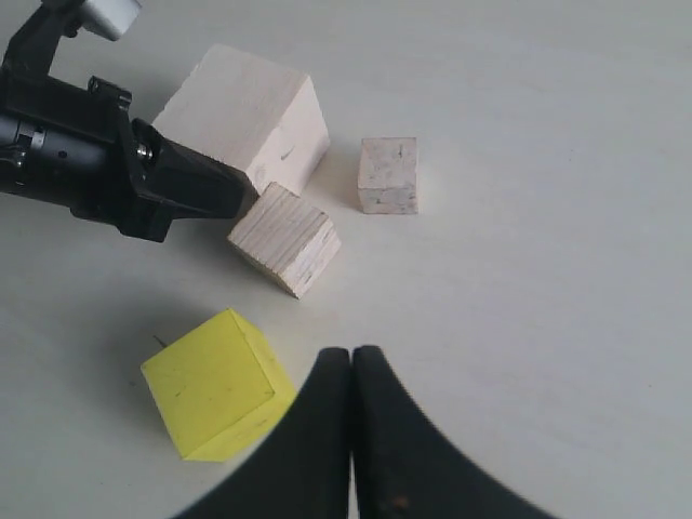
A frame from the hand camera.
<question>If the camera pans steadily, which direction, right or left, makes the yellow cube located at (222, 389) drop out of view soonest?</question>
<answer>right</answer>
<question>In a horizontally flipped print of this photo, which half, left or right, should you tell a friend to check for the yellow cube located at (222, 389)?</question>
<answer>right</answer>
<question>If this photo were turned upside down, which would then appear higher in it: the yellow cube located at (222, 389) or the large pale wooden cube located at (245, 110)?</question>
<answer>the yellow cube</answer>
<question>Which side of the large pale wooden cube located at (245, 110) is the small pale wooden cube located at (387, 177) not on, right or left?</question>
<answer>left</answer>
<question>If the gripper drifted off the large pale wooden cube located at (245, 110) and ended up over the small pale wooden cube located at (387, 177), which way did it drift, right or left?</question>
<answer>right</answer>
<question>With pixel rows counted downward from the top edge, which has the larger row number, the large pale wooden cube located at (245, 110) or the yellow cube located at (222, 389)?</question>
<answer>the yellow cube</answer>
